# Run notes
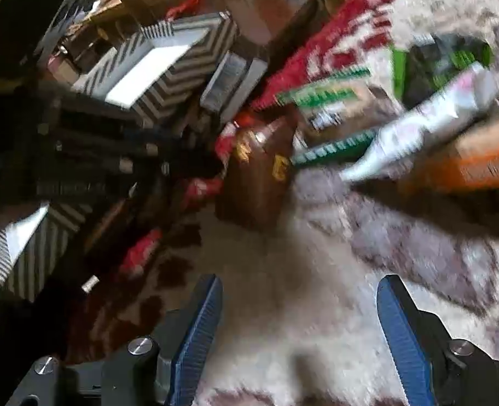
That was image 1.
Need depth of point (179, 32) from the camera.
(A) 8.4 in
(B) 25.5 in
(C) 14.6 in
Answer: (C) 14.6 in
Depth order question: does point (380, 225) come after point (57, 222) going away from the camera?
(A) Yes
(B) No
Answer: (B) No
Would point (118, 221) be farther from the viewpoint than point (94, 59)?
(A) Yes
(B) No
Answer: (B) No
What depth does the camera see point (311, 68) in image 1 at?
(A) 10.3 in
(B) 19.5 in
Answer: (A) 10.3 in
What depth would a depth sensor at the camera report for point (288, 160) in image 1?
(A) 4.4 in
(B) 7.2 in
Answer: (B) 7.2 in
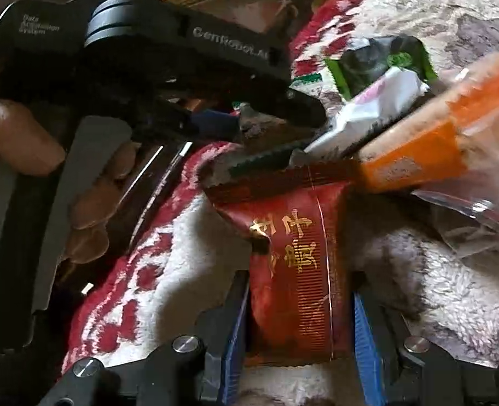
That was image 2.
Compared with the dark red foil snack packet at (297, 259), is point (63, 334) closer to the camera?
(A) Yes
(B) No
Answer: (B) No
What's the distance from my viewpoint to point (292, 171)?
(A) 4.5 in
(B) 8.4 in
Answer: (A) 4.5 in
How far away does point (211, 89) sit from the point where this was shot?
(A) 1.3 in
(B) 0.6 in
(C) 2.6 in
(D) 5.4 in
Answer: (D) 5.4 in
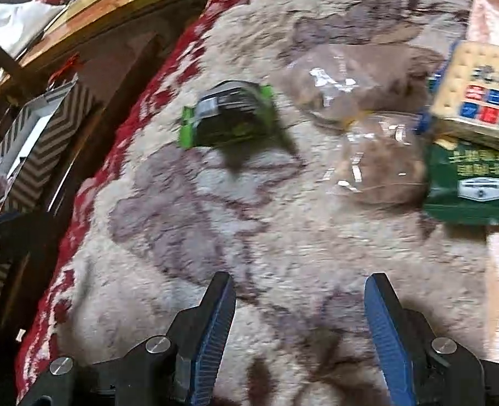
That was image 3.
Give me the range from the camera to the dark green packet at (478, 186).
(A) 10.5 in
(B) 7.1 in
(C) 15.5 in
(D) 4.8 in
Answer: (D) 4.8 in
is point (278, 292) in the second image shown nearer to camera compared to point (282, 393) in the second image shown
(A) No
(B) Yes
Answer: (B) Yes
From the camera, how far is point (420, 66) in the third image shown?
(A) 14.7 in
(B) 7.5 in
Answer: (B) 7.5 in
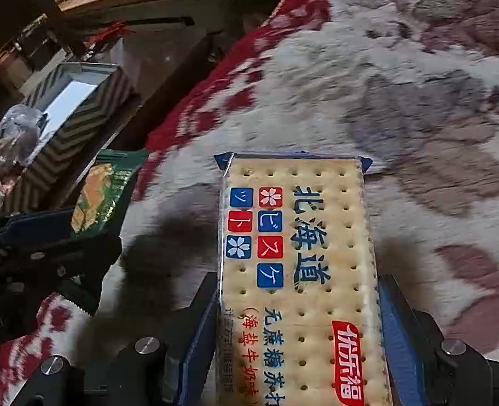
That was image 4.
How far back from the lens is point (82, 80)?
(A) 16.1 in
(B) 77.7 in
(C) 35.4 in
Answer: (A) 16.1 in
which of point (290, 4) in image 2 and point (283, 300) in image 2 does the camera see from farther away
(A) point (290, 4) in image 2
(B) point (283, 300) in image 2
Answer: (A) point (290, 4) in image 2
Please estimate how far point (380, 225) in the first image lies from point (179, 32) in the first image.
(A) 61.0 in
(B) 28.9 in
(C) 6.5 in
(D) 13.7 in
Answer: (D) 13.7 in
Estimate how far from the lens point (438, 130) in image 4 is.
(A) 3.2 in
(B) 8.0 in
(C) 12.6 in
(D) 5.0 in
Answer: (B) 8.0 in
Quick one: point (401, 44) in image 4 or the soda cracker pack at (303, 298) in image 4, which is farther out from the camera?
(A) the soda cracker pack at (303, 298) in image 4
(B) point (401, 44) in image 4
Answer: (B) point (401, 44) in image 4
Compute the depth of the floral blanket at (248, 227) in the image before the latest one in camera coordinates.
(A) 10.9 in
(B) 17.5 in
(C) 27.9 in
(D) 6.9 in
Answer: (D) 6.9 in
